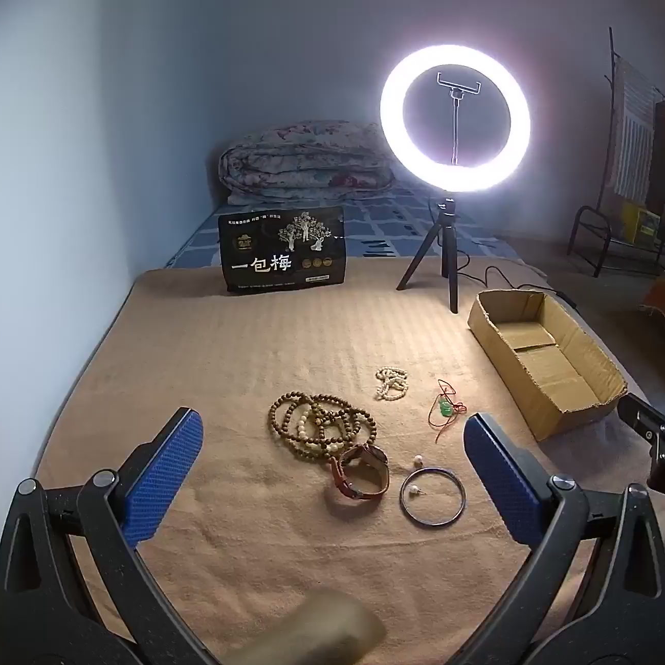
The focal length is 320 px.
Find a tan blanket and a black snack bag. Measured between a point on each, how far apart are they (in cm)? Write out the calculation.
Tan blanket: pixel (257, 529), depth ≈ 25.0 cm
Black snack bag: pixel (271, 250), depth ≈ 56.6 cm
Gap in the image plane ≈ 33.5 cm
Depth gap = 56.6 − 25.0 = 31.6 cm
Distance = √(gap in the image plane² + depth gap²) = √(33.5² + 31.6²) = 46.1 cm
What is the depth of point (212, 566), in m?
0.213
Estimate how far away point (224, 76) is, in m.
1.069
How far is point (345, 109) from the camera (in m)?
1.207
